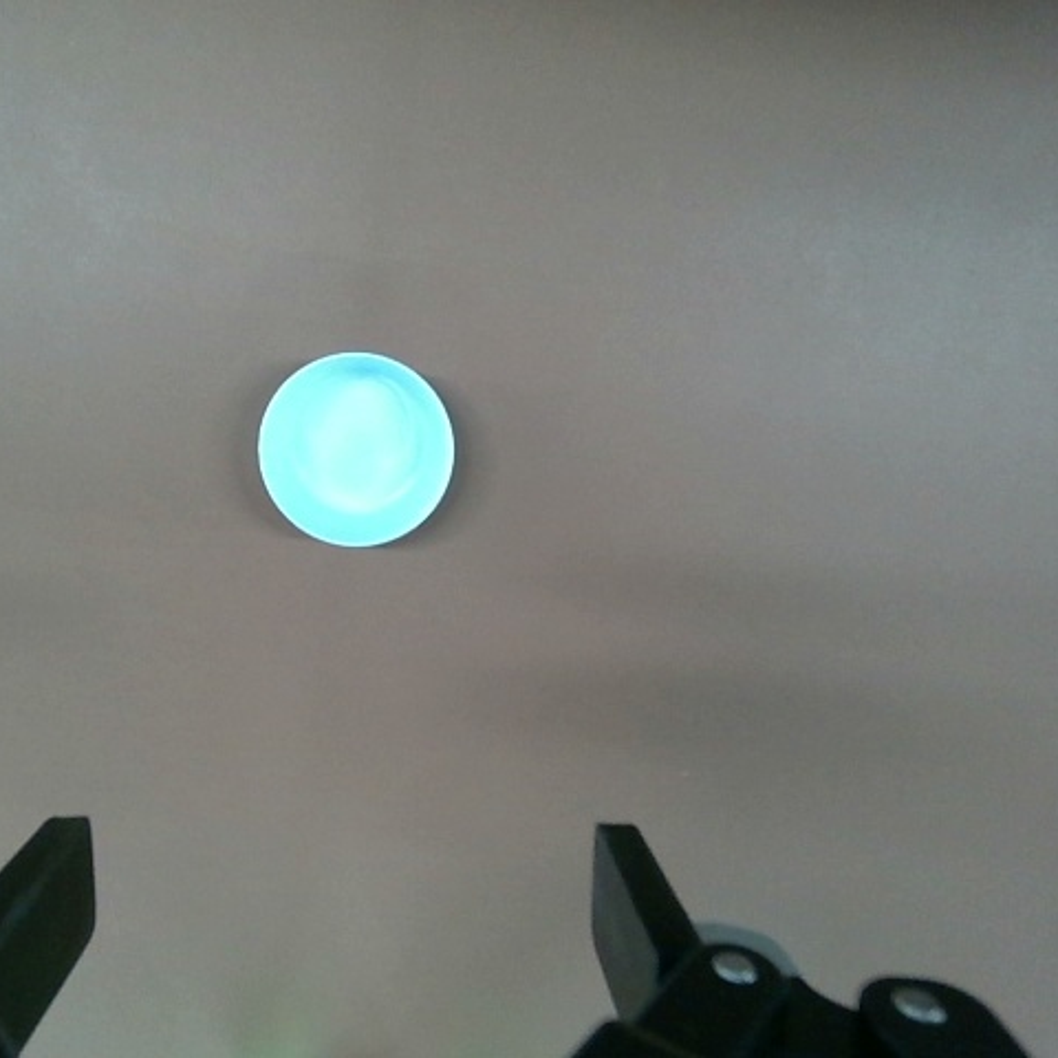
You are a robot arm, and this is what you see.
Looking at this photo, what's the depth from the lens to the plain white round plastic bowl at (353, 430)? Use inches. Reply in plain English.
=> The depth of the plain white round plastic bowl at (353, 430) is 22.1 inches.
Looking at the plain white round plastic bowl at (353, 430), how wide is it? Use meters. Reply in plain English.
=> The plain white round plastic bowl at (353, 430) has a width of 0.122 meters.
